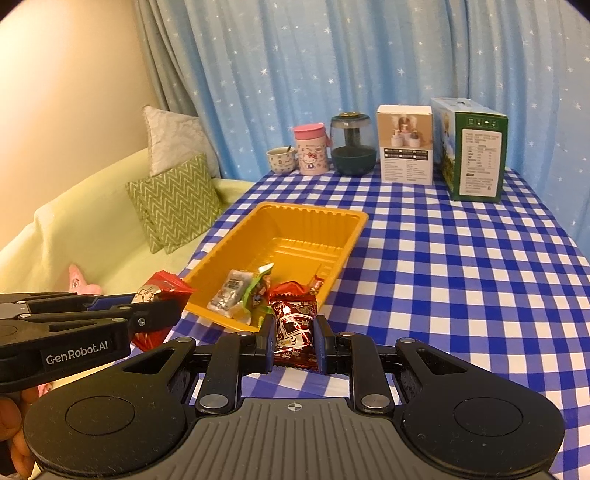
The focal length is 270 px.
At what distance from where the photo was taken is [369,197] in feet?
2.01

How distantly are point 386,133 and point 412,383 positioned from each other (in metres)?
0.64

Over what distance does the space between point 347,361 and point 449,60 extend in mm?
881

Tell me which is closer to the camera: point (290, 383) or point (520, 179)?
point (290, 383)

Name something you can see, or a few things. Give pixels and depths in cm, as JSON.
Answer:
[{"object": "orange tray", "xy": [354, 218], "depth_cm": 44.8}, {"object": "dark red snack packet", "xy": [295, 325], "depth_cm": 13.9}]

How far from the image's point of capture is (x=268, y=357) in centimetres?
9.1

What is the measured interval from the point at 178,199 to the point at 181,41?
86.2cm

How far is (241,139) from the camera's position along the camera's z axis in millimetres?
1293

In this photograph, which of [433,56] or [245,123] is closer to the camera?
[433,56]

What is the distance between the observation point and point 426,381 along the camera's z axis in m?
0.06

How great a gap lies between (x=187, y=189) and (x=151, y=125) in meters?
0.42

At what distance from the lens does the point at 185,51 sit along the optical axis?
3.465ft

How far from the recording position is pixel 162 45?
1.10 meters

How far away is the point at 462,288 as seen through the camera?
0.36 m

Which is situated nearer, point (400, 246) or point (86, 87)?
point (400, 246)

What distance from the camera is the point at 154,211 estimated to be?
3.812ft

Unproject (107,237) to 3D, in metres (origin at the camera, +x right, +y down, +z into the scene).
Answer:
(-0.911, -0.087, 1.117)

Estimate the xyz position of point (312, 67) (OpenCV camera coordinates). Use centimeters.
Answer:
(6.7, -68.9, 84.3)
